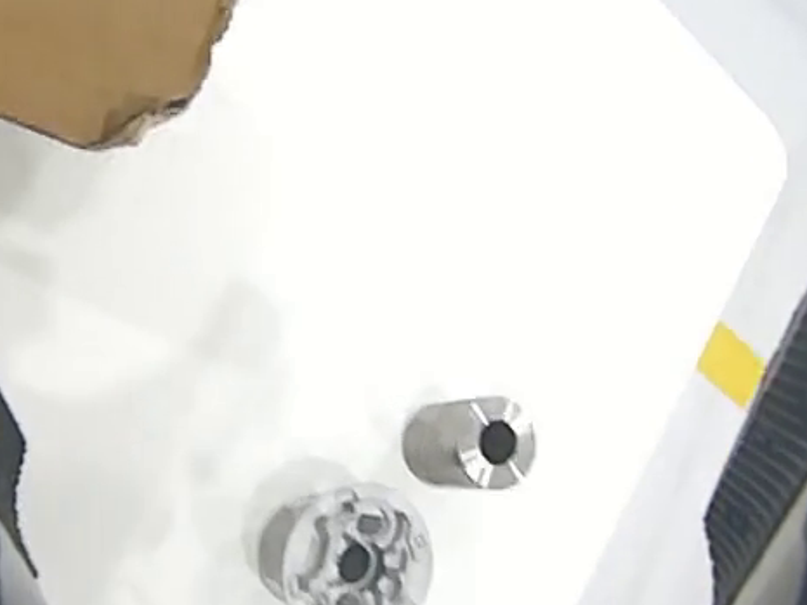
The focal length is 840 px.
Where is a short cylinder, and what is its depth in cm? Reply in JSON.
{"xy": [471, 439], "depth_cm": 32.6}
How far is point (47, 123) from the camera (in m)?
0.14
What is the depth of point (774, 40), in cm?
148.4
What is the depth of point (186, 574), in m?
0.32
